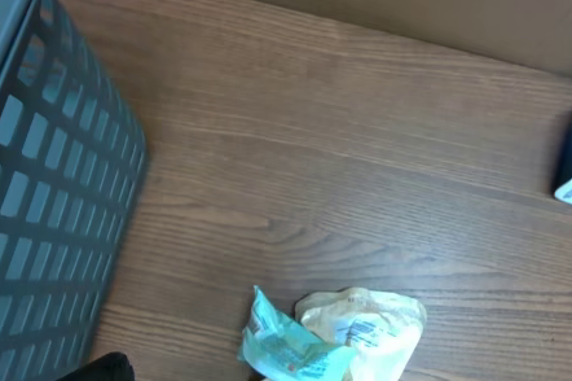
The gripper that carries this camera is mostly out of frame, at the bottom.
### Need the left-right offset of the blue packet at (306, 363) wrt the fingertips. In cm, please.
Left by 3.9cm.

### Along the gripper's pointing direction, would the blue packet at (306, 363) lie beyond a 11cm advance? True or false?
True.

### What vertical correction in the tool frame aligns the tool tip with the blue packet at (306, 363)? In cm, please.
Down by 19.7cm.

